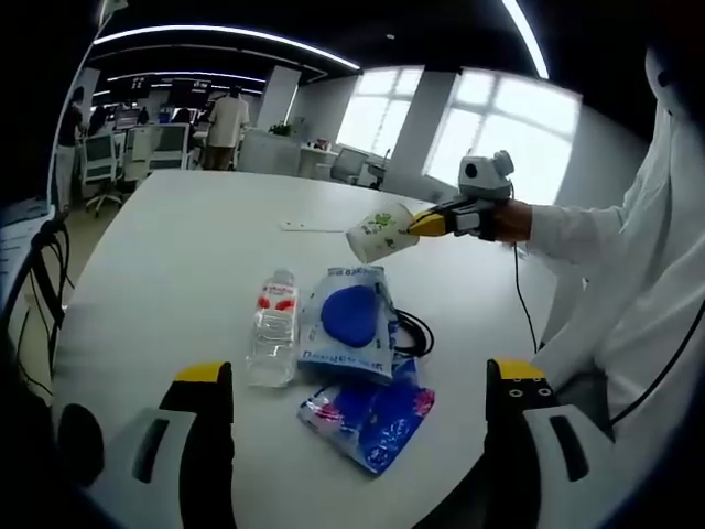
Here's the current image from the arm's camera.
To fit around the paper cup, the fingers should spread 0.057 m.
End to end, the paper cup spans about 0.090 m.
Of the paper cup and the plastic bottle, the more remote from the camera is the paper cup.
